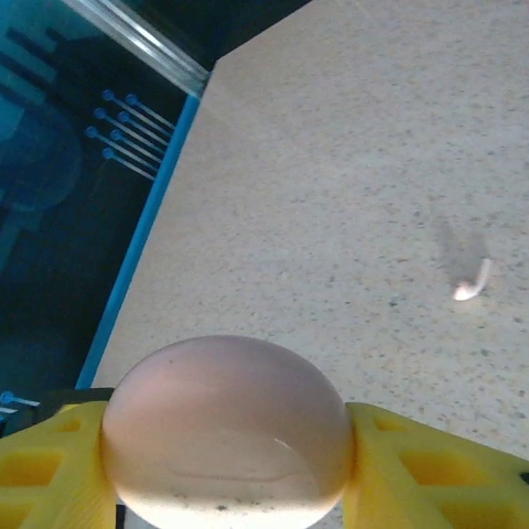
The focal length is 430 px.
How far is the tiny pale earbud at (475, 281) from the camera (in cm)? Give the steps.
Real span ≈ 3.0 cm
Opposite edges: (458, 300), (492, 265)
Span in the image = √((492 - 458)² + (300 - 265)²) = 49 px
Distance = focal length × real span / span in the image = 430 × 3.0 / 49 = 26.3 cm
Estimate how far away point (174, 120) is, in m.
0.826
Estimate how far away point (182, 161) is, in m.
0.715
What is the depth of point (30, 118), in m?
0.673
